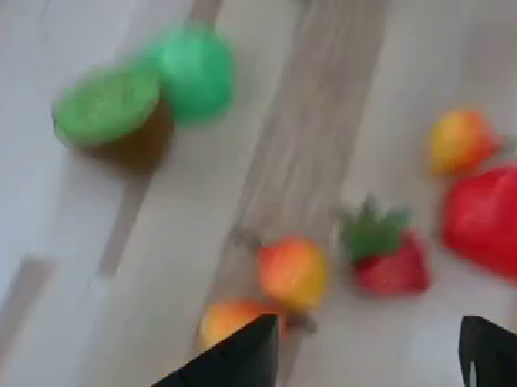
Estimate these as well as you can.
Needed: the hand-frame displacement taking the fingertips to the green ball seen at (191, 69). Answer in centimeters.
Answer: 7.5 cm left; 6.1 cm up; 13.8 cm forward
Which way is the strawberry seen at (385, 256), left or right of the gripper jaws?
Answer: Right
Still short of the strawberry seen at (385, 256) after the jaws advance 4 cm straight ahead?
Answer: Yes
